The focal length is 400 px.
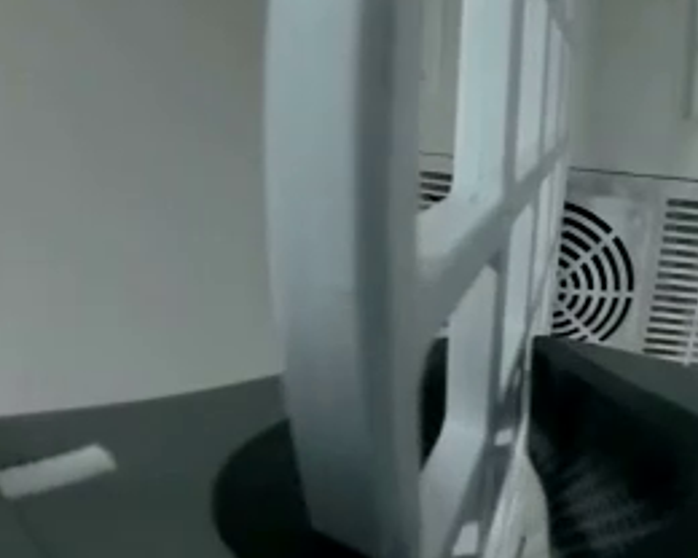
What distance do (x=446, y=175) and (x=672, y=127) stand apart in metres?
0.107

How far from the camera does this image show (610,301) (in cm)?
16.3

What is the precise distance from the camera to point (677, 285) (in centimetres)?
14.4

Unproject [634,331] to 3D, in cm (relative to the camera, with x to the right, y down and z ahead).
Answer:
(12.8, 3.3, 16.3)

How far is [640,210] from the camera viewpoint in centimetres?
14.1

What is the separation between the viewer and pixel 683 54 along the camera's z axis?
106mm

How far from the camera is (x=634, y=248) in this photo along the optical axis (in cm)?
14.8

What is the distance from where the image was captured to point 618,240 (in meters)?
0.151

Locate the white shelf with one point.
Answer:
(409, 140)

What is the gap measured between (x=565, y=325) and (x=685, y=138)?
0.340 feet

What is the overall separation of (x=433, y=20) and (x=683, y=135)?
0.413 feet

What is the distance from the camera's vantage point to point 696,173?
122 mm

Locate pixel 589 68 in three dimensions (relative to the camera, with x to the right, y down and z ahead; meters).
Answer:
(0.096, -0.084, 0.130)

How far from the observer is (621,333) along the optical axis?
16.7 centimetres
